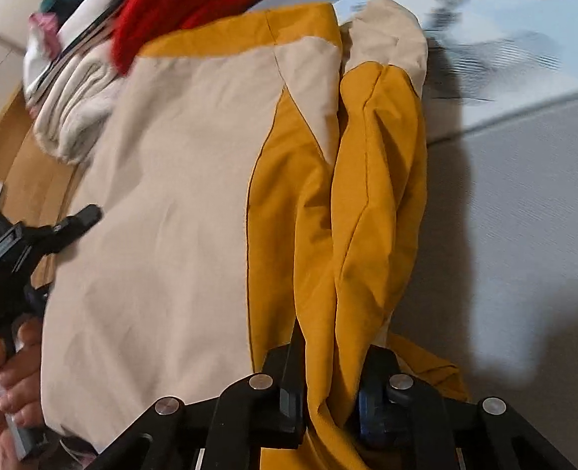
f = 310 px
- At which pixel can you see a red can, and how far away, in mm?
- I don't see a red can.
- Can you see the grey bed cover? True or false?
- True.
